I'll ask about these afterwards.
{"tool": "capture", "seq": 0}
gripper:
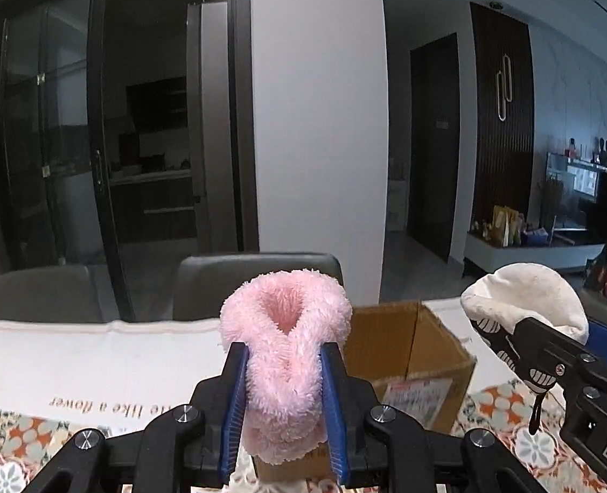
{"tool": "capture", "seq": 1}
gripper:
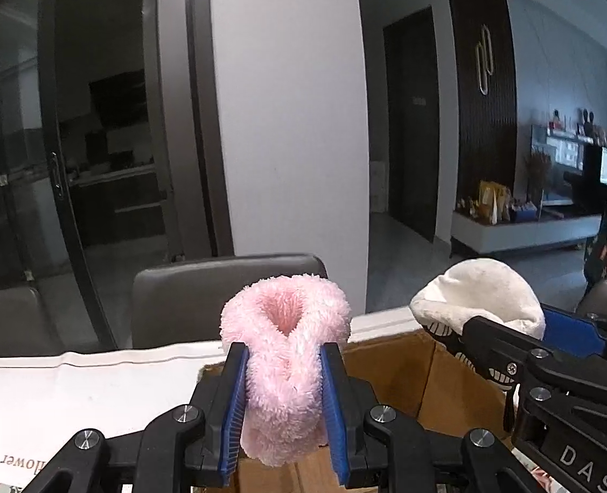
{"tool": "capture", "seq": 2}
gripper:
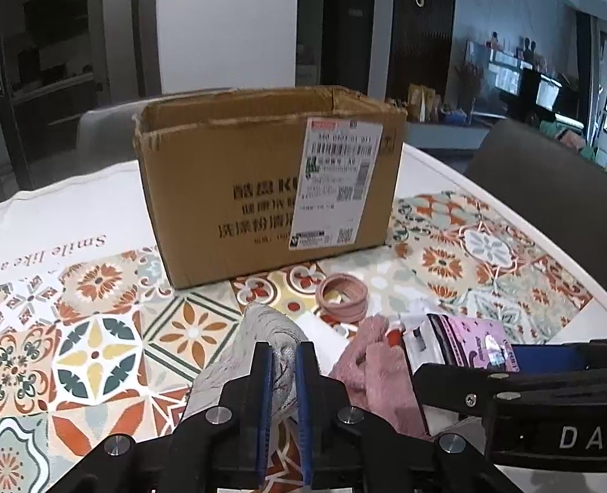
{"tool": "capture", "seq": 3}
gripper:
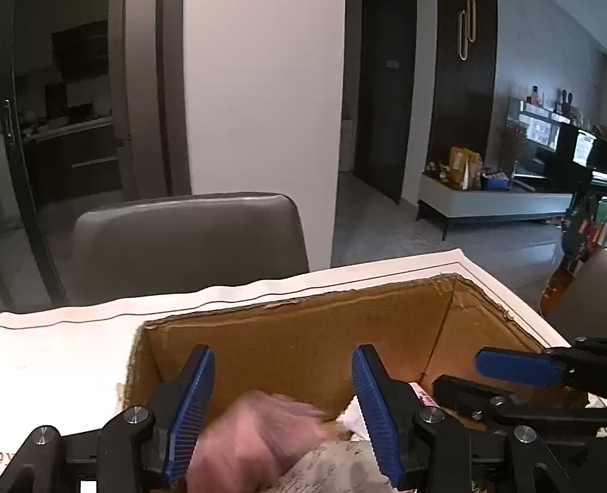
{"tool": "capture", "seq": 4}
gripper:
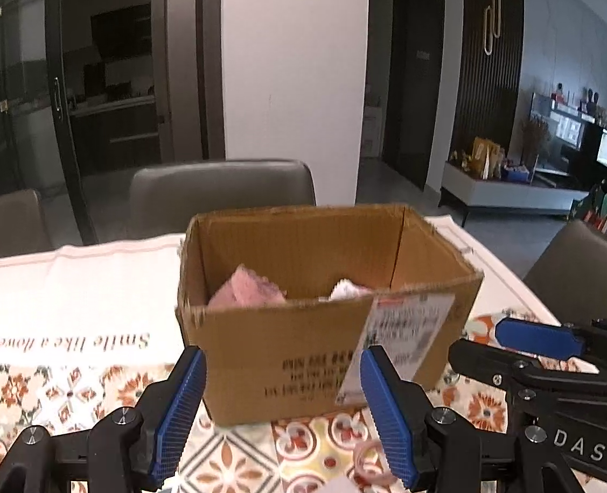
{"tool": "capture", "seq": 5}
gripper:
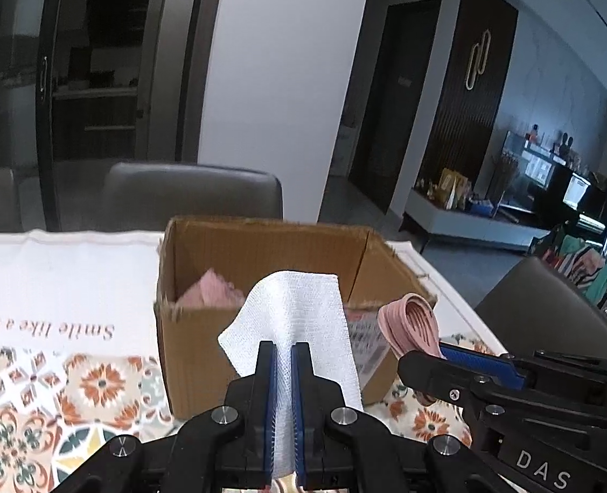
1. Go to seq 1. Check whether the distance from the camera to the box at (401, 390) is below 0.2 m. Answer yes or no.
No
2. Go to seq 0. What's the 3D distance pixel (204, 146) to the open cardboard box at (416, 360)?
The Euclidean distance from pixel (204, 146) to the open cardboard box at (416, 360) measures 1.40 m.
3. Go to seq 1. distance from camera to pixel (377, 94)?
The scene depth at pixel (377, 94) is 3.23 m.
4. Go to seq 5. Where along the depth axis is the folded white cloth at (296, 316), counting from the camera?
In camera coordinates, the folded white cloth at (296, 316) has a depth of 0.14 m.
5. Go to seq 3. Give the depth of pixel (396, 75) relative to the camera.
The range from the camera to pixel (396, 75) is 2.51 m.
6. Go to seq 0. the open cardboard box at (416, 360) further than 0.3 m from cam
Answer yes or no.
Yes
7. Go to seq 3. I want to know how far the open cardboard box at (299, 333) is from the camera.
Looking through the camera, the open cardboard box at (299, 333) is about 0.21 m away.
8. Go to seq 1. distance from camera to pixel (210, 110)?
The estimated depth of pixel (210, 110) from the camera is 1.13 m.
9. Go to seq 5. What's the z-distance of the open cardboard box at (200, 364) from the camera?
The image puts the open cardboard box at (200, 364) at a depth of 0.23 m.
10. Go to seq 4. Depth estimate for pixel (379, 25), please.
Pixel (379, 25) is at a depth of 2.88 m.
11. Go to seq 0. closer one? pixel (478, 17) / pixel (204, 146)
Comparing how far pixel (478, 17) and pixel (204, 146) are from the camera, the nearer is pixel (204, 146).
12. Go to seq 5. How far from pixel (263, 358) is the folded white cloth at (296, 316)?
The estimated distance from pixel (263, 358) to the folded white cloth at (296, 316) is 0.03 m.
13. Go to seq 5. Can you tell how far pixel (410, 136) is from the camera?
Measured from the camera, pixel (410, 136) is 2.63 m away.
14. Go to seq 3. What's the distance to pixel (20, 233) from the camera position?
Seen from the camera, pixel (20, 233) lies at a depth of 1.09 m.
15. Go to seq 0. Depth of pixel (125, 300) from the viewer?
Pixel (125, 300) lies at roughly 1.56 m from the camera.
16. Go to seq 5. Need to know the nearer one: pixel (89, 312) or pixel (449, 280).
Of pixel (89, 312) and pixel (449, 280), the lower depth value goes to pixel (89, 312).
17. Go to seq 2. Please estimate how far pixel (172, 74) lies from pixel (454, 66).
As the crow flies, pixel (172, 74) to pixel (454, 66) is 2.45 m.
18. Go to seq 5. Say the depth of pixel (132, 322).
The distance from the camera to pixel (132, 322) is 0.37 m.
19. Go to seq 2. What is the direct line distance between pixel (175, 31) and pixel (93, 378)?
Taking depth into account, pixel (175, 31) and pixel (93, 378) are 1.32 m apart.
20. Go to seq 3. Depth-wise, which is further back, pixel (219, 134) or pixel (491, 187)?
Of the two, pixel (219, 134) and pixel (491, 187), the farther is pixel (491, 187).
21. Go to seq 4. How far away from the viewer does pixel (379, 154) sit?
Judging by eye, pixel (379, 154) is 3.53 m from the camera.
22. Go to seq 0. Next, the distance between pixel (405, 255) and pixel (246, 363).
Straight-line distance, pixel (405, 255) to pixel (246, 363): 3.07 m.
